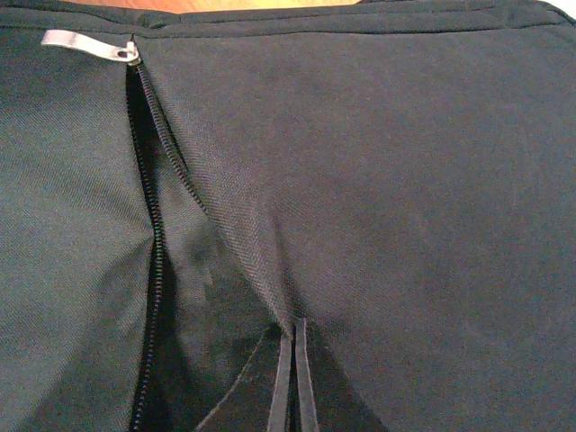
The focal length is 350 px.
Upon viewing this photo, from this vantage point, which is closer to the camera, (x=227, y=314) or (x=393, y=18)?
(x=227, y=314)

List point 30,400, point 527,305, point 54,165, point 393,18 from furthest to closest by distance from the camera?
point 393,18
point 527,305
point 54,165
point 30,400

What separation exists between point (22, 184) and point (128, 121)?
1.84 inches

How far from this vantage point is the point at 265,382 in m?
0.064

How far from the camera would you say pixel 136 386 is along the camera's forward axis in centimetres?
12.3

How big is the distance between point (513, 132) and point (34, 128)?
25.0 cm

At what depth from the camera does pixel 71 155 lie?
140mm

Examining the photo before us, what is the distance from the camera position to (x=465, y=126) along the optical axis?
0.206 m

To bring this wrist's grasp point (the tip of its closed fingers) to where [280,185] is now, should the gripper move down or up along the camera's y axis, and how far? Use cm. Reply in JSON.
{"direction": "up", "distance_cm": 4.6}

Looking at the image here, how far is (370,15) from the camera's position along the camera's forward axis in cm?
21.8

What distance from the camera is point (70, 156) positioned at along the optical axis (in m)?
0.140

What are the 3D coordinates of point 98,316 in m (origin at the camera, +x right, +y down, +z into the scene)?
(-0.068, 0.036, 0.125)

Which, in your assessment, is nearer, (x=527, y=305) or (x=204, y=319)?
(x=204, y=319)

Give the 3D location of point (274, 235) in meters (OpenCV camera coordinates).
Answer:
(-0.005, 0.008, 0.136)

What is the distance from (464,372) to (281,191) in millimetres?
117

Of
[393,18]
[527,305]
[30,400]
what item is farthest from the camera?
[393,18]

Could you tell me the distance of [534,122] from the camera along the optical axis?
218 mm

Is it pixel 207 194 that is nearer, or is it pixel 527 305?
pixel 207 194

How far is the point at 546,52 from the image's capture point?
0.237 metres

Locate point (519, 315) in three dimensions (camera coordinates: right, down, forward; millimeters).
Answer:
(117, 51, 177)

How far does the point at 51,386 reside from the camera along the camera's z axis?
117mm

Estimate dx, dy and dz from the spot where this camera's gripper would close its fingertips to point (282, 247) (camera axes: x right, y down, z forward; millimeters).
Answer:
(-4, -22, 41)

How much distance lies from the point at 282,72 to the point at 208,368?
5.56 inches

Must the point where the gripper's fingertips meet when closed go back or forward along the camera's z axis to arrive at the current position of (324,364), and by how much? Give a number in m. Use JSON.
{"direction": "back", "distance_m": 0.025}

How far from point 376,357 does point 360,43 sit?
17.0cm

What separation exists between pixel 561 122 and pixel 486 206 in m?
0.088

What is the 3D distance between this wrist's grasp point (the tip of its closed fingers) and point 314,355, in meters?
0.023
